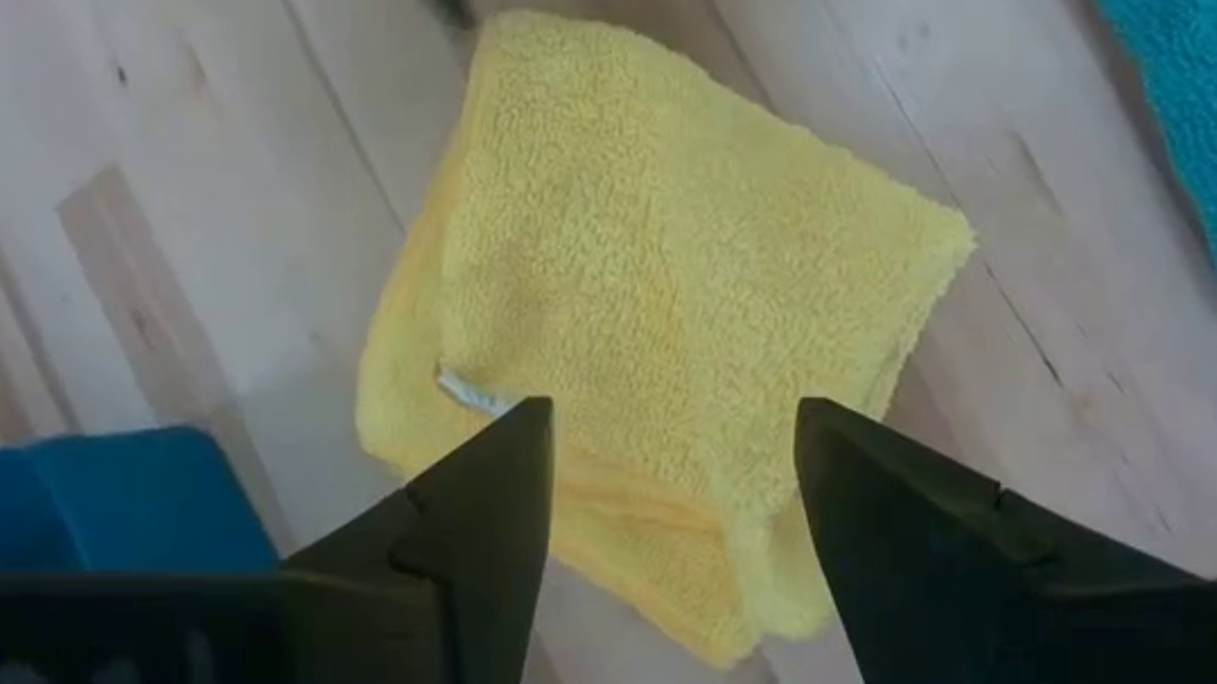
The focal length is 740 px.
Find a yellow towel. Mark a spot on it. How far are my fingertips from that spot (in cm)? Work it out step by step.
Where the fingertips would meet: at (676, 422), depth ≈ 10.9 cm
Yellow towel: at (671, 269), depth ≈ 21.8 cm
Ahead = object depth − fingertip depth = 21.8 − 10.9 = 10.9 cm
Right of the fingertips ≈ 0.9 cm
Down from the fingertips ≈ -2.7 cm
Straight-line distance = √(ahead² + right² + down²) = √(10.9² + 0.9² + (-2.7)²) = 11.3 cm
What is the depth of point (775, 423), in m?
0.20
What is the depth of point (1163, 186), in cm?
18.8
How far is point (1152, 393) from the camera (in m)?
0.19
